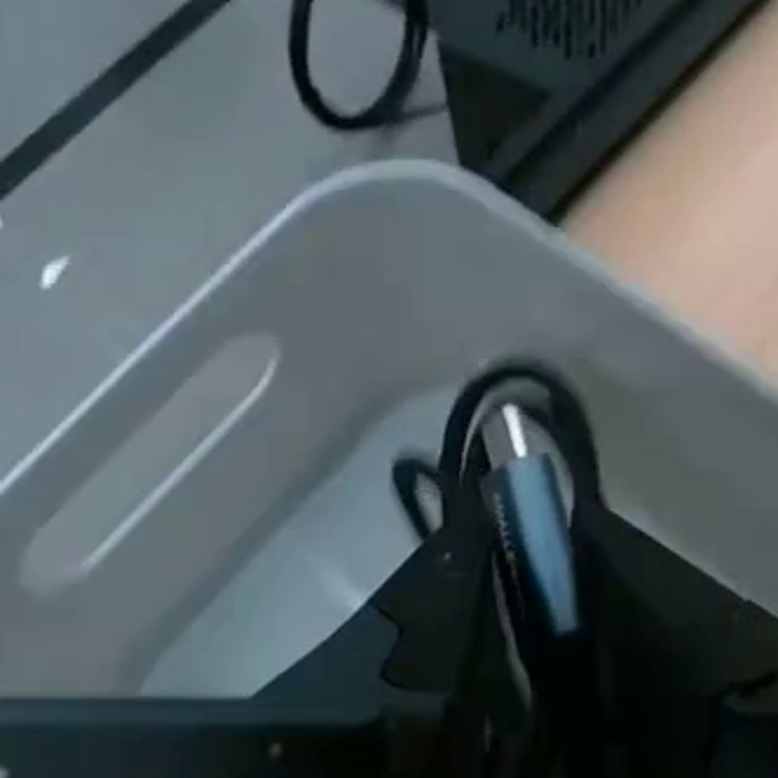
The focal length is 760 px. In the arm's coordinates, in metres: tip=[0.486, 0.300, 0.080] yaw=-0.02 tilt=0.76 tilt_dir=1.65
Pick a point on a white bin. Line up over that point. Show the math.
White bin: pixel (181, 542)
Where the gripper would land: (530, 544)
Offset right in the image ≈ -0.069 m
Offset up in the image ≈ 0.011 m
Image right, in the arm's axes = (cos(yaw), sin(yaw)) = (cos(-0.02), sin(-0.02)) = (1.000, -0.020)
Image up, in the arm's axes = (-sin(yaw), cos(yaw)) = (0.020, 1.000)
Move = offset right · image right + offset up · image up = -0.069 · (1.000, -0.020) + 0.011 · (0.020, 1.000) = (-0.069, 0.012) m
Goal = tip + move = (0.486, 0.300) + (-0.069, 0.012) = (0.417, 0.312) m
Length of the move = √((-0.069)² + 0.012²) = 0.070 m
Lined up before the move (within 0.02 m)? 0.070 ≥ 0.02, so no
